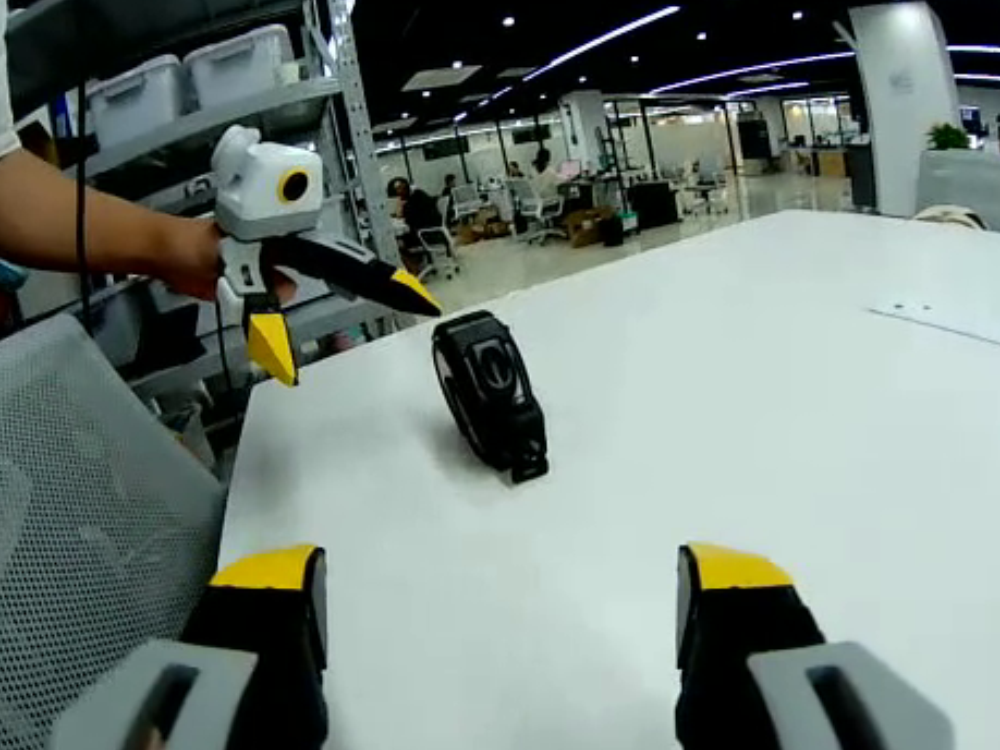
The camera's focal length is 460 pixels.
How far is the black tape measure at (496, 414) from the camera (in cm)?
28.8
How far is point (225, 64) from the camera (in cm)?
88.8
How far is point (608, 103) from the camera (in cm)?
509.9
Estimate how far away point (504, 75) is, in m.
5.07
